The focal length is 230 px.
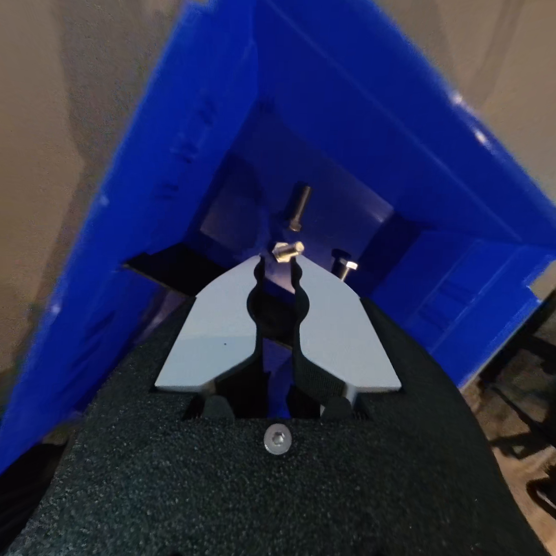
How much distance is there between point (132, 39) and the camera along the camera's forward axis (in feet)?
0.505

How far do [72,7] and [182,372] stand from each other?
0.234 meters

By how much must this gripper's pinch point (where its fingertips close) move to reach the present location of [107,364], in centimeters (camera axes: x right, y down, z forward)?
(-14.5, 8.5, 5.7)

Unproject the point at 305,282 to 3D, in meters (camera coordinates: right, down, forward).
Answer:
(0.012, 0.002, 0.102)

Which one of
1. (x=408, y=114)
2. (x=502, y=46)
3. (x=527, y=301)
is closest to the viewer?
(x=408, y=114)

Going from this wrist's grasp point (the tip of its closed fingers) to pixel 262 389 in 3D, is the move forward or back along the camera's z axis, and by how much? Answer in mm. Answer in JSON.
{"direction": "forward", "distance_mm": 100}

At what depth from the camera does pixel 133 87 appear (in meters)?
0.162

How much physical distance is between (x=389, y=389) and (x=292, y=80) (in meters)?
0.161

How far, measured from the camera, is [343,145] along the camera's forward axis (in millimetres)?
165

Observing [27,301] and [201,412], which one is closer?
[201,412]

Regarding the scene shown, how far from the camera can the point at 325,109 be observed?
141 millimetres

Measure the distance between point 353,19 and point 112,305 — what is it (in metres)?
0.184

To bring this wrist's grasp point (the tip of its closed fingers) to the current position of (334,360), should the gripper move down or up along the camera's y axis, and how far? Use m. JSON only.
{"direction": "down", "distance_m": 0.035}

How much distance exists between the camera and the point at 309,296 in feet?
0.307

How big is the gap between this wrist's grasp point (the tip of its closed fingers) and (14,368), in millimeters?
271

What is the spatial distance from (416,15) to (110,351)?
344mm

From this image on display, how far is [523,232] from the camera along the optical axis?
13.8 cm

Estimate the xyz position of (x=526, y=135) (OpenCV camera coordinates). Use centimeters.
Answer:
(21.9, -12.6, 20.6)

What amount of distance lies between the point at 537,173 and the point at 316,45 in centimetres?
25.5

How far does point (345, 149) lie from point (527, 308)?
15.1 cm

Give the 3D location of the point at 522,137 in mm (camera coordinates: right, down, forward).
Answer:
(216, -125, 206)

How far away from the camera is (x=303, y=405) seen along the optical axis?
21.9 cm

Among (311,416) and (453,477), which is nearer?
(453,477)

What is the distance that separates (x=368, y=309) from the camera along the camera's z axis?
87 millimetres

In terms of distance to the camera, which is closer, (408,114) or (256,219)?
(408,114)

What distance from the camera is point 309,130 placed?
0.172 m

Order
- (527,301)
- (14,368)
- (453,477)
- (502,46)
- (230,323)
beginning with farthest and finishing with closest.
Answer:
(14,368) → (502,46) → (527,301) → (230,323) → (453,477)
